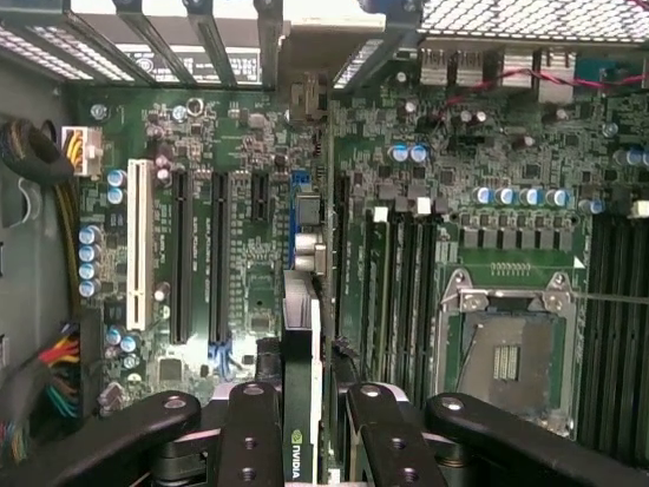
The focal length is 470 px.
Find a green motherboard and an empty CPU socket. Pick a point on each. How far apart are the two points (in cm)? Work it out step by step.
Green motherboard: pixel (496, 217), depth ≈ 24.8 cm
Empty CPU socket: pixel (507, 359), depth ≈ 25.2 cm
Difference in the image plane ≈ 7.8 cm
Depth difference = 25.2 - 24.8 = 0.4 cm
Total distance = sqrt(difference in the image plane^2 + depth difference^2) = sqrt(7.8^2 + 0.4^2) = 7.8 cm
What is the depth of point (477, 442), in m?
0.091
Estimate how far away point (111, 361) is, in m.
0.245
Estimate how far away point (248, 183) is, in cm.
24.4
